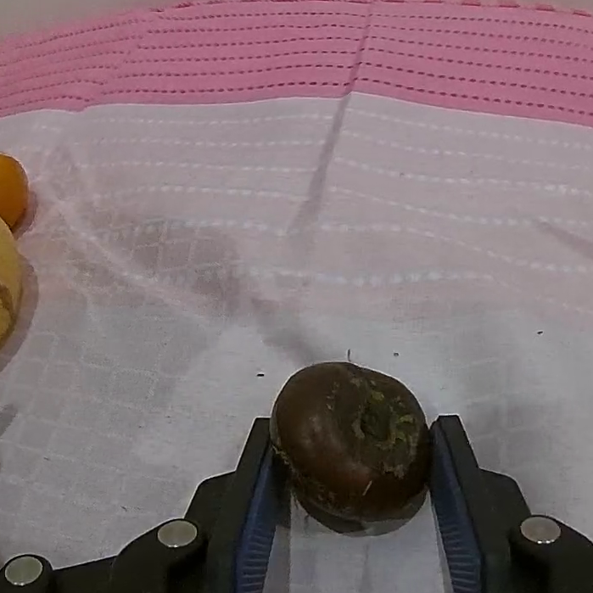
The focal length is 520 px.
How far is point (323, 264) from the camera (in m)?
0.16
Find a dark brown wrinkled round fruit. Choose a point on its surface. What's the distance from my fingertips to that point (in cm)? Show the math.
Where the fingertips would meet: pixel (358, 446), depth ~ 12.9 cm
Dark brown wrinkled round fruit: pixel (351, 455), depth ~ 9.6 cm
Ahead = object depth - fingertip depth = 9.6 - 12.9 = -3.3 cm
Right of the fingertips ~ -0.2 cm
Down from the fingertips ~ -0.7 cm
Distance = sqrt(ahead**2 + right**2 + down**2) = sqrt((-3.3)**2 + (-0.2)**2 + (-0.7)**2) = 3.4 cm
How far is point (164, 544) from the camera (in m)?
0.07
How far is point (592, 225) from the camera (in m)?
0.17
